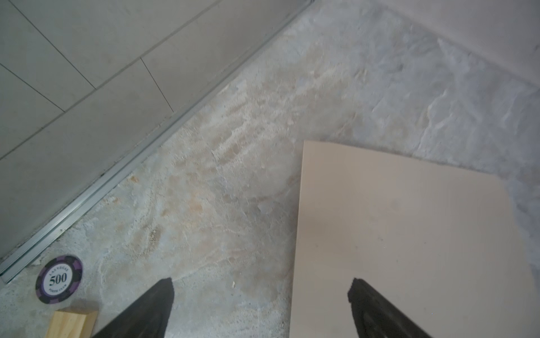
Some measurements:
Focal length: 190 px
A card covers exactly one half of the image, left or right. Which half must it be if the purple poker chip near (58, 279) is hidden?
left
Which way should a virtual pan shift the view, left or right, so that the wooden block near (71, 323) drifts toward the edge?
right
